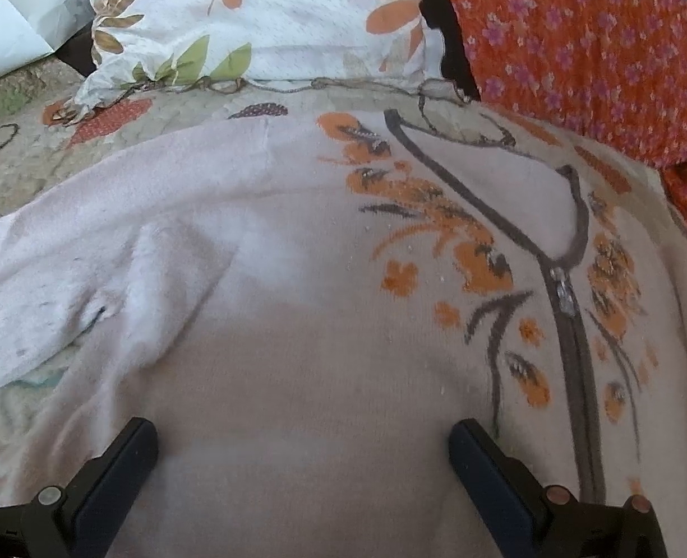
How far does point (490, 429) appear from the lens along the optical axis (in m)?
0.11

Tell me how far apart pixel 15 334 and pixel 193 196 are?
0.12m

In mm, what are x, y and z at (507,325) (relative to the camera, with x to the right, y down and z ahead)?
(76, 19, 146)

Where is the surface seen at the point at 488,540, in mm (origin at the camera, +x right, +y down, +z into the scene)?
(53, 85, 84)

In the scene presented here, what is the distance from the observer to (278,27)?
0.885ft

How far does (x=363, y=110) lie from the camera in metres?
0.29

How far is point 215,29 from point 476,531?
1.378ft

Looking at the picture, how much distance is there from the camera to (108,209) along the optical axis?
6.56 inches

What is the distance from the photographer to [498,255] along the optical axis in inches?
6.95

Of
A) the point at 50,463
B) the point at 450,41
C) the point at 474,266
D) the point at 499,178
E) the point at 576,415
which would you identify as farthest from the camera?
the point at 450,41

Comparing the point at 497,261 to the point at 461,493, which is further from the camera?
the point at 497,261

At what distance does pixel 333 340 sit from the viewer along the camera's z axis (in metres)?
0.13

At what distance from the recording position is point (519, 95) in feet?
1.34

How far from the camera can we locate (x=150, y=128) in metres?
0.24

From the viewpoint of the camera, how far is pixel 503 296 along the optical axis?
0.16 m

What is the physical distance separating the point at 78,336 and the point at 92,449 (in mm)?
57

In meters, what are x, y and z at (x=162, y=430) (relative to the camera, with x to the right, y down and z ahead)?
(-0.062, 0.052, 0.099)

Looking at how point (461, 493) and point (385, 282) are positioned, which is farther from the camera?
point (385, 282)

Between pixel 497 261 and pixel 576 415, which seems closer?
pixel 576 415

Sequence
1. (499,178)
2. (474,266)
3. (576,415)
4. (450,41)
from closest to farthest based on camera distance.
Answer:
(576,415)
(474,266)
(499,178)
(450,41)

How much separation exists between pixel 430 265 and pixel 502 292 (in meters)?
0.04

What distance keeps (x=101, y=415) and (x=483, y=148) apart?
30.6cm

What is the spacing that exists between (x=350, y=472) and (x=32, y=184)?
0.30m
